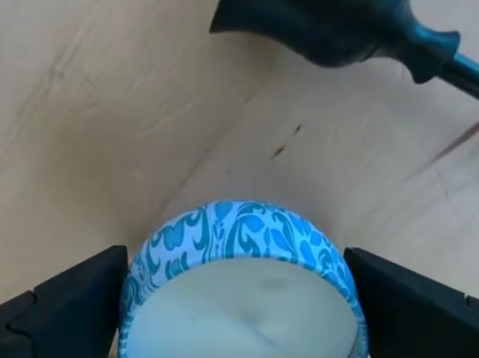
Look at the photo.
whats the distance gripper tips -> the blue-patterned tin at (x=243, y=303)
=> About 1.7 cm.
